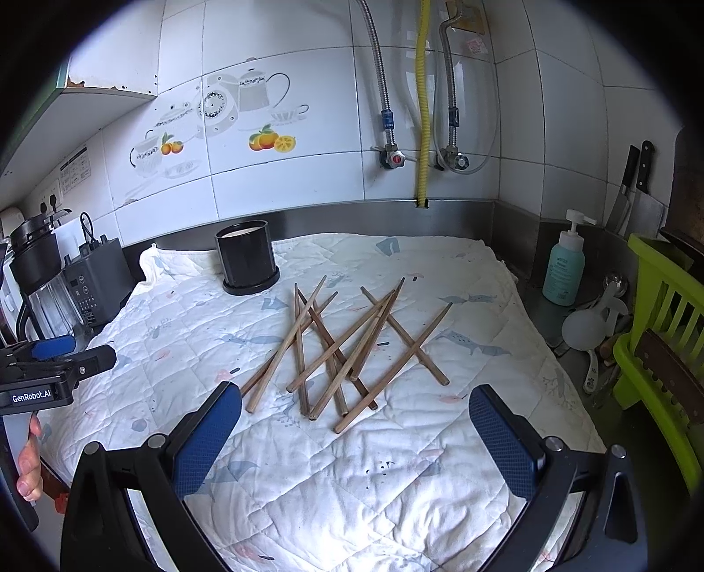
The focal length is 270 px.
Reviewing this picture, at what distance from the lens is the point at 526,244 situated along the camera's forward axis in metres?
0.451

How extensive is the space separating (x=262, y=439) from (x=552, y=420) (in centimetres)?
28.1

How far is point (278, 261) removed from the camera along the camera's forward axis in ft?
1.830

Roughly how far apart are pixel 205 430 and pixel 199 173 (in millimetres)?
602

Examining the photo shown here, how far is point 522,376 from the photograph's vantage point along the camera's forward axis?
0.816 feet

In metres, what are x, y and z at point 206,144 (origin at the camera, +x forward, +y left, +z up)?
(0.448, 0.320, 0.347)

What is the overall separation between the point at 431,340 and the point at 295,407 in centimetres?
17.8

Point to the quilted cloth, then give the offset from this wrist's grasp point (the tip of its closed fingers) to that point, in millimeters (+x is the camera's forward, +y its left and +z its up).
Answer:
[396, 461], offset (59, -33, -90)

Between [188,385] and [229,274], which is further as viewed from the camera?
[229,274]

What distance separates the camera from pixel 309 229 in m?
0.548

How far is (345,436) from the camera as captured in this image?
21.5cm

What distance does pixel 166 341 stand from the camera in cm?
34.8

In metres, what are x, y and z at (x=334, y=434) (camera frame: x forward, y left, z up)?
(0.219, 0.017, -0.116)

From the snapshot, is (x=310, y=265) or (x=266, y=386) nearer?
(x=266, y=386)

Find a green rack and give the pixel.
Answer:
(660, 308)

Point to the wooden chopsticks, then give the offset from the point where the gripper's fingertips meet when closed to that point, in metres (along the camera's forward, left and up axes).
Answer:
(334, 347), offset (0.170, 0.023, -0.013)

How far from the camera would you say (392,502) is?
6.22 inches

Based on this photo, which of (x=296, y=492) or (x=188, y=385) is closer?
(x=296, y=492)

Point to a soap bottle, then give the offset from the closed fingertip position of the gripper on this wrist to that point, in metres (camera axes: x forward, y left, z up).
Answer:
(565, 263), offset (0.209, -0.345, 0.103)

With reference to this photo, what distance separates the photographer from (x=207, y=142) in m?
0.446

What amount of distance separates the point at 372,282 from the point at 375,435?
0.288 meters
